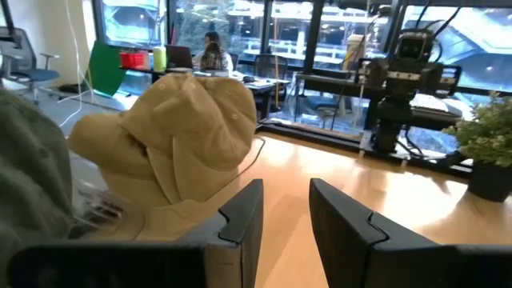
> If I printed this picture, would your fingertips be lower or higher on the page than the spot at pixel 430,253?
higher
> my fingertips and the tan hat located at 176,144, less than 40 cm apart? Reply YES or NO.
YES
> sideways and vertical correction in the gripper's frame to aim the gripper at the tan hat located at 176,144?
11.3 cm left, 5.2 cm down
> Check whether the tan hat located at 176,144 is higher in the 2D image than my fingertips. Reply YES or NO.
YES
